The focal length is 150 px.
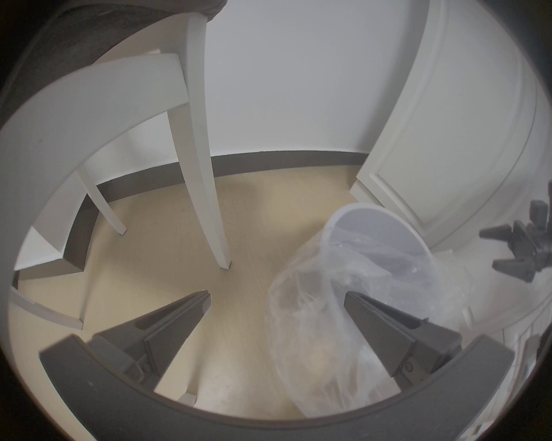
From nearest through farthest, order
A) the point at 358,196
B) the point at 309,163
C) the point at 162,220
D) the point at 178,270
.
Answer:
the point at 178,270, the point at 162,220, the point at 358,196, the point at 309,163

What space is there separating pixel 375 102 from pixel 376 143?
0.307 meters

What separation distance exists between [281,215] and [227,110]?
379 millimetres

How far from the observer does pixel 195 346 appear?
0.230m

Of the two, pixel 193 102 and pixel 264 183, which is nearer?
pixel 193 102

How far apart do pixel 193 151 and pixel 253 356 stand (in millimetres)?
371

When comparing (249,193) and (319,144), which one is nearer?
(249,193)

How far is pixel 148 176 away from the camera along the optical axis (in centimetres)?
41.5

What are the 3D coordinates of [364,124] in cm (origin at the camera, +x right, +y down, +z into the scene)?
(44.6, -49.2, 59.4)

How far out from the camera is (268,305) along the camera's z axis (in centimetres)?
31.4

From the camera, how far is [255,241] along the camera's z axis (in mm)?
415

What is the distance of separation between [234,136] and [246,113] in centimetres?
8.8

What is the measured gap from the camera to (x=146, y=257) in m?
0.320

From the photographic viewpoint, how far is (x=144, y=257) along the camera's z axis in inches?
12.55

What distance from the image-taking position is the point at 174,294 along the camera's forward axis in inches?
11.29

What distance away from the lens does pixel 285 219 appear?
48.1cm

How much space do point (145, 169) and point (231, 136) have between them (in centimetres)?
32.6

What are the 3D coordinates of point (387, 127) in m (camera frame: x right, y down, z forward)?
(0.383, -0.322, 0.376)

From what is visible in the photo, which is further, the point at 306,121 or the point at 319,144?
the point at 319,144

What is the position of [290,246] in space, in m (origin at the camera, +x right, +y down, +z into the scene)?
(0.041, 0.072, 0.422)

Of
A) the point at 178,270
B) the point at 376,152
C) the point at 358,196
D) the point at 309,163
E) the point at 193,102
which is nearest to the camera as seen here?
the point at 193,102

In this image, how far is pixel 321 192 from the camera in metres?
0.602
